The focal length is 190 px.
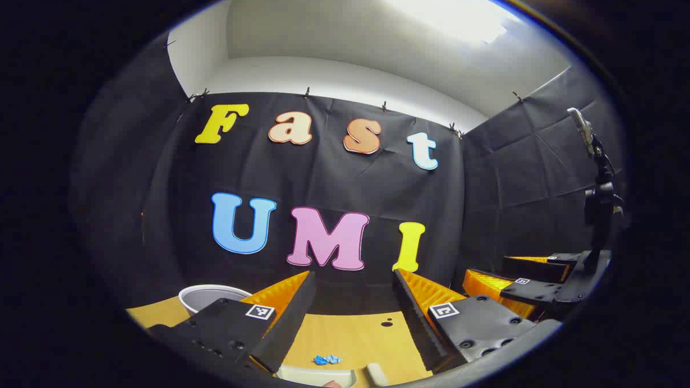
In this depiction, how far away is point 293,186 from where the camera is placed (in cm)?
66.5

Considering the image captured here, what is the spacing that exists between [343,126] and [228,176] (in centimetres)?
58.0

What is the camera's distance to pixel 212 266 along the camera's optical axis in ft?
1.679

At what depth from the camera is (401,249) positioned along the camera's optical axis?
2.233 ft

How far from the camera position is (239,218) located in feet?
1.913

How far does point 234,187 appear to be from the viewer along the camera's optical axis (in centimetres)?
61.5

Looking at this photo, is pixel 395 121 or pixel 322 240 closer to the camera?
pixel 322 240

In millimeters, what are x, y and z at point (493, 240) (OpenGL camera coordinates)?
(667, -242, -588)

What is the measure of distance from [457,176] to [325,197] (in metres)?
0.713

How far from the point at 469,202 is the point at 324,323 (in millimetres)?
930

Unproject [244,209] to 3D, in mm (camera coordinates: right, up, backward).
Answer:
(-370, -65, -597)

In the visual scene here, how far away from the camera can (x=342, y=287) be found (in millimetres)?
605

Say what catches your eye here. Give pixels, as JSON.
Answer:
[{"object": "black stand", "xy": [598, 185]}, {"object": "bin", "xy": [211, 297]}, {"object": "pale dustpan", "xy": [317, 377]}, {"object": "small broom", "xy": [377, 374]}]

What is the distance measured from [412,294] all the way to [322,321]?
2.070 feet

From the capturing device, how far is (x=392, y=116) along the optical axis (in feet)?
2.998

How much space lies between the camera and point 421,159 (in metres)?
0.826

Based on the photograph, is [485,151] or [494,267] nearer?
[494,267]
